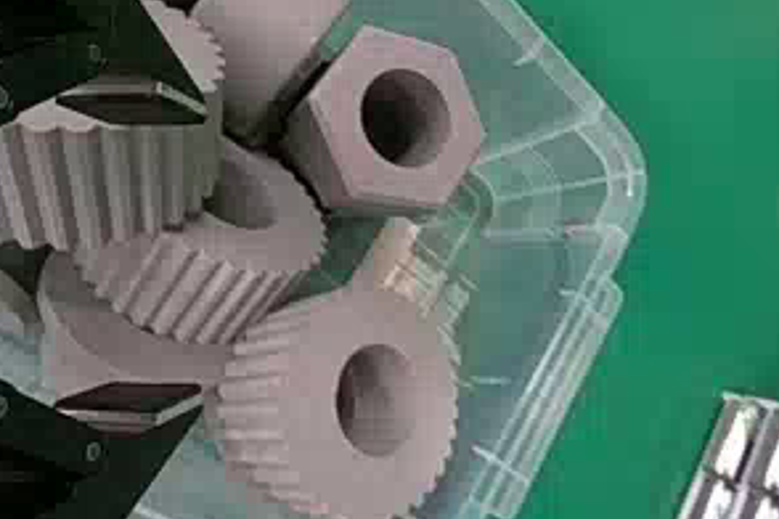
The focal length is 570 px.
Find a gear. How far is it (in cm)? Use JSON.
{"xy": [332, 406], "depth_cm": 23.6}
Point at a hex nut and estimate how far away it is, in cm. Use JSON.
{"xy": [359, 146], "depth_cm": 27.7}
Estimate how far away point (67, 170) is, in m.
0.18
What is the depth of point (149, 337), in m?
0.25
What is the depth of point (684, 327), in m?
0.54
